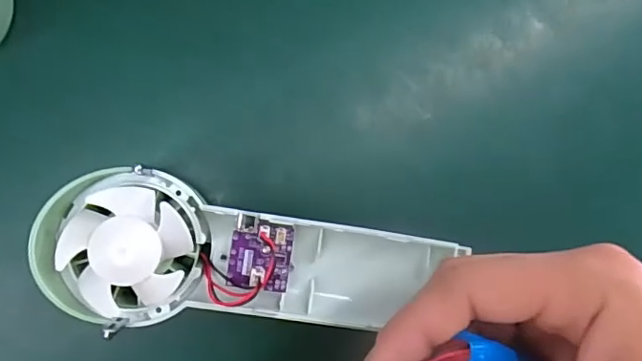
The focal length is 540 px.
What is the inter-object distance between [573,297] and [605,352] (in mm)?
17

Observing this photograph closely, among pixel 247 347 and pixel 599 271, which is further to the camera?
pixel 247 347

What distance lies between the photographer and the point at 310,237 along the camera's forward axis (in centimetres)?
23.7

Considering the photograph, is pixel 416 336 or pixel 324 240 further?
pixel 324 240

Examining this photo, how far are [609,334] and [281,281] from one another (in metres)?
0.123

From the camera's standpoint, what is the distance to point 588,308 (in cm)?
15.1

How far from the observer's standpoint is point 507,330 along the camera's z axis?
0.193 metres

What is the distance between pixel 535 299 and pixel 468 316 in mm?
20

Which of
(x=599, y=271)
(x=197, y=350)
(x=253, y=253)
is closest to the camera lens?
(x=599, y=271)

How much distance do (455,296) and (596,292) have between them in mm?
38

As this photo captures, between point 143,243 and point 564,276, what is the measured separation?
0.145 meters

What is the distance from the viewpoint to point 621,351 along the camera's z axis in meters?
0.148

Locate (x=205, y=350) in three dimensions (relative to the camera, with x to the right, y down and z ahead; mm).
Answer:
(-73, 109, 344)

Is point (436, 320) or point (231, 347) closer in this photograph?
point (436, 320)

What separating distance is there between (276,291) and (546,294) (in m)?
0.110

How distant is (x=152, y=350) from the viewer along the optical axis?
1.070 ft

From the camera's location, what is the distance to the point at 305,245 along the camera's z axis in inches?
9.29

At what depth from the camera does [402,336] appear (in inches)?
6.43

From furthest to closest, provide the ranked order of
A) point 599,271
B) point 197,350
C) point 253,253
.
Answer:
point 197,350
point 253,253
point 599,271

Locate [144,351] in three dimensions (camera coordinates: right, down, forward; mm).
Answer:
(-106, 103, 323)

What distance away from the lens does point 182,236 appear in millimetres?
210

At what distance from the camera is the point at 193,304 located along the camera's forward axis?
22.0cm

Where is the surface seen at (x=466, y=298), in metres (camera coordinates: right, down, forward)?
(0.044, 0.035, 0.162)
